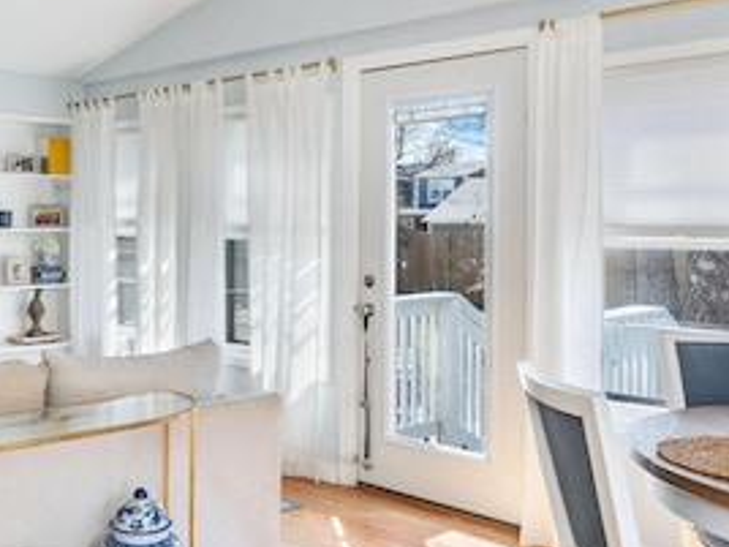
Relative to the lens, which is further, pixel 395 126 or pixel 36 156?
pixel 36 156

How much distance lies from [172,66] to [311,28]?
1.18 meters

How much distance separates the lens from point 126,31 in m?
5.30

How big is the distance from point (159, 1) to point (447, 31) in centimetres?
182

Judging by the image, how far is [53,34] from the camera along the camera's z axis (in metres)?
5.15

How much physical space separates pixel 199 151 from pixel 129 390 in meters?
2.82

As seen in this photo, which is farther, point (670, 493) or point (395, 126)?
point (395, 126)

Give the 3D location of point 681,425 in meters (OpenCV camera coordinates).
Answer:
(0.79, 0.40, 2.37)

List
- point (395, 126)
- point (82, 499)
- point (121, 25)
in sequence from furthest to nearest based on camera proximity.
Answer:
point (121, 25) → point (395, 126) → point (82, 499)

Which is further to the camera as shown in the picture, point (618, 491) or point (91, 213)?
point (91, 213)

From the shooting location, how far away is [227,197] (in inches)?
199

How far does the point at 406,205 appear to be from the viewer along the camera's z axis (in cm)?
441

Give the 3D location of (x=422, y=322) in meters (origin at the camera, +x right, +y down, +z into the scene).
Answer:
(0.26, 0.25, 4.38)

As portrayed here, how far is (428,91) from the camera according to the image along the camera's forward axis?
4273 mm

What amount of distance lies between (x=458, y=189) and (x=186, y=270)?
5.95 feet

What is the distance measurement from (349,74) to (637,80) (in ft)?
4.68

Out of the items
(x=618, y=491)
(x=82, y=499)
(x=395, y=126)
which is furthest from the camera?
(x=395, y=126)

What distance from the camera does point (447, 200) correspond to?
14.0ft

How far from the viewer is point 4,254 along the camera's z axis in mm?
5728

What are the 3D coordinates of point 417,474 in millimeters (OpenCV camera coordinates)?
(241, 999, 4326)

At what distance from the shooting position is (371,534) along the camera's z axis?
3.78m

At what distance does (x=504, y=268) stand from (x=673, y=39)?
111 cm

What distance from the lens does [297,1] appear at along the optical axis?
465 cm
